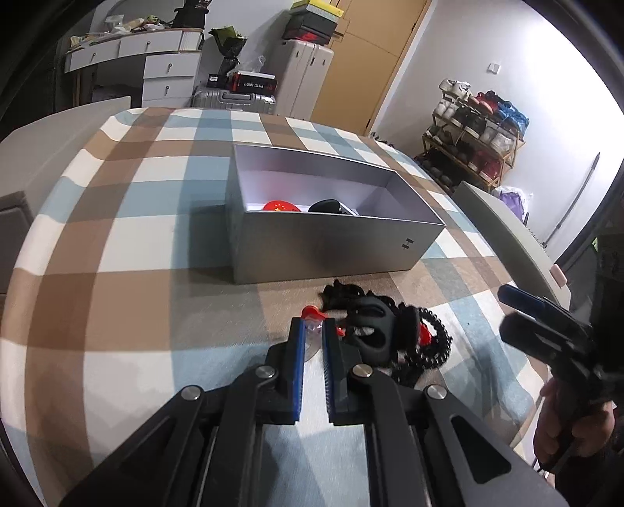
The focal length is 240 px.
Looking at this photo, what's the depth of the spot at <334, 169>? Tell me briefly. It's roughly 8.9 inches from the lens.
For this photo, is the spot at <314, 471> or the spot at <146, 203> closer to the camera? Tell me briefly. The spot at <314, 471> is closer.
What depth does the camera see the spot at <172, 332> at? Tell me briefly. Maybe 4.9 inches.
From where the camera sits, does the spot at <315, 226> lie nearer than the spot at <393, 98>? yes
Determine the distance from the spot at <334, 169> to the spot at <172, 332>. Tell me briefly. The distance is about 8.0 inches.
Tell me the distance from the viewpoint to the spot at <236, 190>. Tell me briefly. It's roughly 5.7 inches from the lens.
